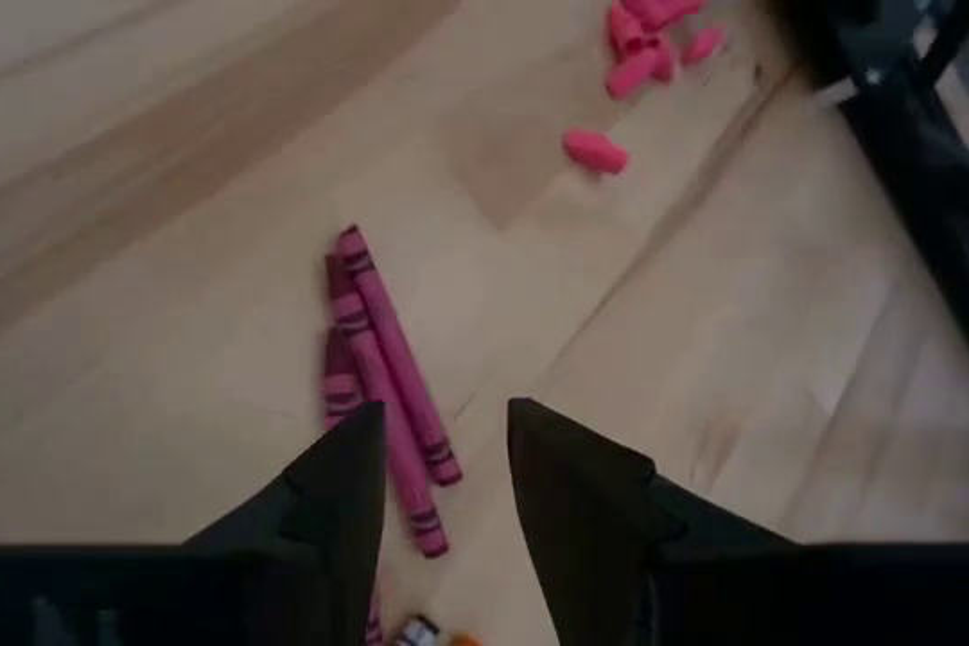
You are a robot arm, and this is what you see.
Am I, at my fingertips, closer than 2 inches to the magenta crayon at (354,253)?
=> No.
